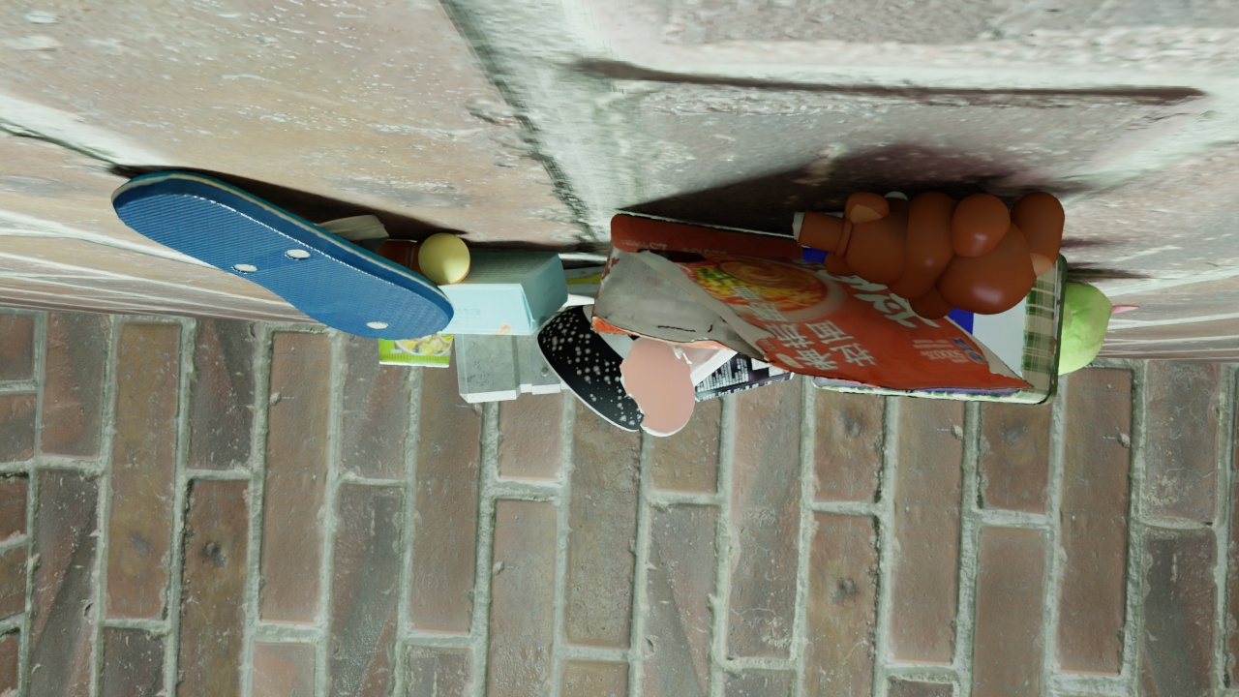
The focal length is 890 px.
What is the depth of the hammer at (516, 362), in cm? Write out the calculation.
Edges: (458, 391), (564, 383)
Physical size parallel to the image plane ~ 11.9 cm
Apparent size = sqrt((564 - 458)**2 + (391 - 383)**2) = 106 px
Depth = focal length * physical size / apparent size = 890 * 11.9 / 106 = 99.9 cm
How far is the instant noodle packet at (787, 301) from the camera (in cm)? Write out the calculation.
Edges: (602, 287), (1031, 385)
Physical size parallel to the image plane ~ 26.1 cm
Apparent size = sqrt((1031 - 602)**2 + (385 - 287)**2) = 440 px
Depth = focal length * physical size / apparent size = 890 * 26.1 / 440 = 52.8 cm
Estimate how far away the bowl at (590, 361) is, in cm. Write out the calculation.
Edges: (553, 317), (638, 431)
Physical size parallel to the image plane ~ 12.2 cm
Apparent size = sqrt((638 - 553)**2 + (431 - 317)**2) = 142 px
Depth = focal length * physical size / apparent size = 890 * 12.2 / 142 = 76.5 cm
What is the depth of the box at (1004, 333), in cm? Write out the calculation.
Edges: (814, 386), (1066, 263)
Physical size parallel to the image plane ~ 22.1 cm
Apparent size = sqrt((1066 - 814)**2 + (386 - 263)**2) = 280 px
Depth = focal length * physical size / apparent size = 890 * 22.1 / 280 = 70.2 cm
